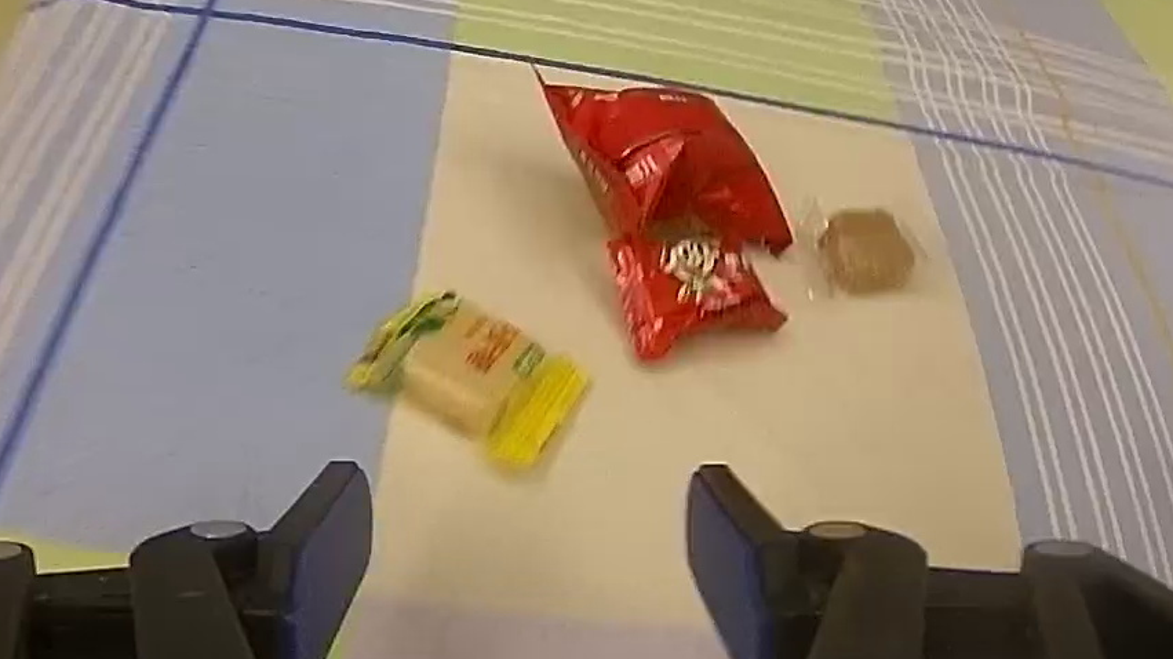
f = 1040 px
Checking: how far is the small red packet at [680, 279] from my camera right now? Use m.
0.236 metres
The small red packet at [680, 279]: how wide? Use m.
0.032 metres
